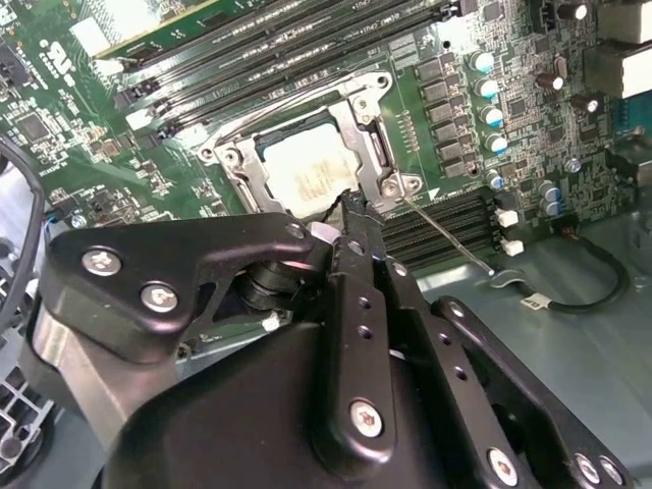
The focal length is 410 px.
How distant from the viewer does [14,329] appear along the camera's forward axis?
244 mm

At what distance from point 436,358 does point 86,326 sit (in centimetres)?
6.6

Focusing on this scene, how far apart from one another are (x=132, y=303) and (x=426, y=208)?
0.184m

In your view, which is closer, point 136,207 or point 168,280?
point 168,280

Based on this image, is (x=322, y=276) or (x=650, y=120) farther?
(x=650, y=120)

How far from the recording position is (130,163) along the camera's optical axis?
0.209 metres

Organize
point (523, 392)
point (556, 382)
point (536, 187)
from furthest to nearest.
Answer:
1. point (536, 187)
2. point (556, 382)
3. point (523, 392)

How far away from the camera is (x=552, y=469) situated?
0.079m

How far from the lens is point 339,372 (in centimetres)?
6.9

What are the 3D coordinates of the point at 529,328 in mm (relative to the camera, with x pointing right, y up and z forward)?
(101, -42, 198)

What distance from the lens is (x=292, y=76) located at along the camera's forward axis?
0.610 ft

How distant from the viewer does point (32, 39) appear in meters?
0.178

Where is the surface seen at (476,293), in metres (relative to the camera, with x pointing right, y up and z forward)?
(0.087, -0.029, 0.231)

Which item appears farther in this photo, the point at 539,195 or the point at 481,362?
the point at 539,195

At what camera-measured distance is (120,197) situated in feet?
0.719

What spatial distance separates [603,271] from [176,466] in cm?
22.0

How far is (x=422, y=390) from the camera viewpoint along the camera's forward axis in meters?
0.083

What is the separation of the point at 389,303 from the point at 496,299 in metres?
0.136

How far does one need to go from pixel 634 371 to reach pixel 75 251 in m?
0.198

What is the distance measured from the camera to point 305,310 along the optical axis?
0.358 ft

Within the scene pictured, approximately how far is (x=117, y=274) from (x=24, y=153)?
189 mm

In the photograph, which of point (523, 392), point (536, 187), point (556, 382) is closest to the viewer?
point (523, 392)

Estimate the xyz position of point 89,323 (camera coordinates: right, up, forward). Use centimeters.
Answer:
(-3.8, -1.3, 6.5)
